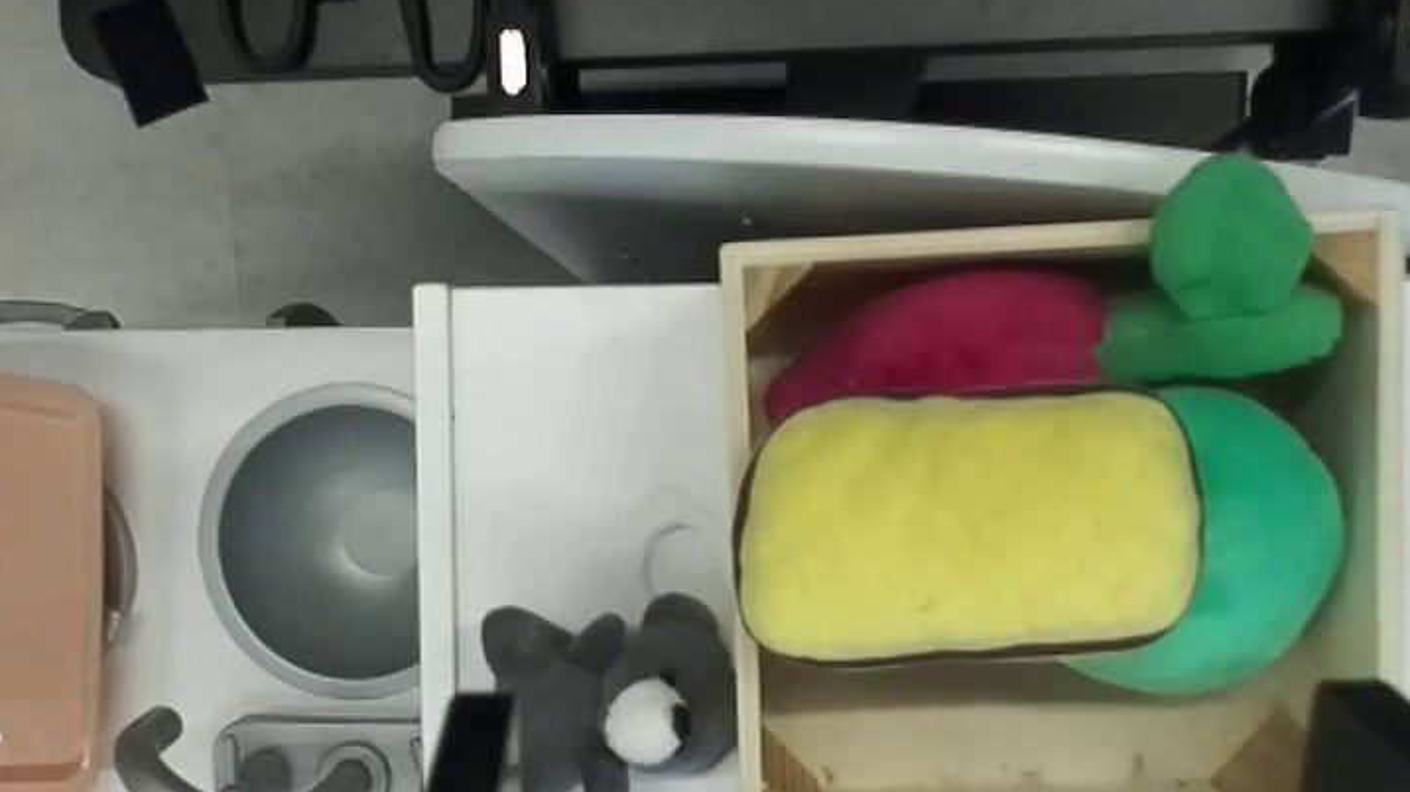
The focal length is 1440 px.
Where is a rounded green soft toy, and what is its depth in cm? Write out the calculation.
Pixel: (1269, 540)
Edges: (1173, 694), (1274, 414)
Size in pixels = √((1274 − 1173)² + (694 − 414)²) = 298 px
Physical size ≈ 5.9 cm
Distance from the camera = focal length × physical size / size in pixels = 1440 × 5.9 / 298 = 28.5 cm
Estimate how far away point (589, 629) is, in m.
0.334
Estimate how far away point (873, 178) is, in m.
0.298
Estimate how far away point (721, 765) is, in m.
0.358
